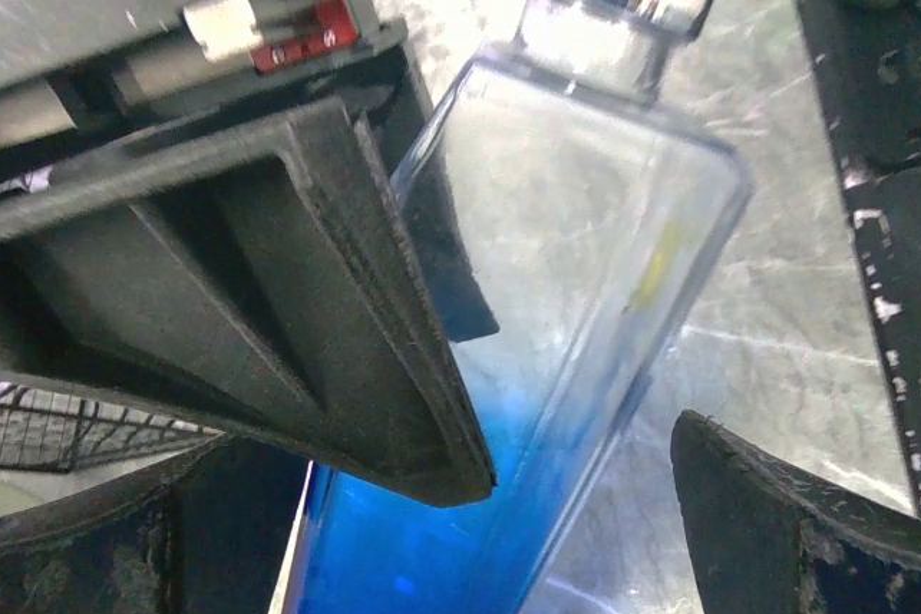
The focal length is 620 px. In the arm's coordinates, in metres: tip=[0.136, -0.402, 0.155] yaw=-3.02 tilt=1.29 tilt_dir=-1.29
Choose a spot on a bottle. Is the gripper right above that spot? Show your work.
Bottle: pixel (597, 190)
Going straight down, the gripper lands at: (488, 420)
Error right in the picture ≈ 0.041 m
Error up in the picture ≈ 0.032 m
Picture right, in the arm's axes = (cos(yaw), sin(yaw)) = (cos(-3.02), sin(-3.02)) = (-0.993, -0.121)
Picture up, in the arm's axes = (-sin(yaw), cos(yaw)) = (0.121, -0.993)
Move = error right × picture right + error up × picture up = 0.041 × (-0.993, -0.121) + 0.032 × (0.121, -0.993) = (-0.037, -0.037) m
Target = tip + move = (0.136, -0.402) + (-0.037, -0.037) = (0.099, -0.439) m
Distance to move = √((-0.037)² + (-0.037)²) = 0.052 m
Lined up (within 0.02 m)? 0.052 ≥ 0.02, so no
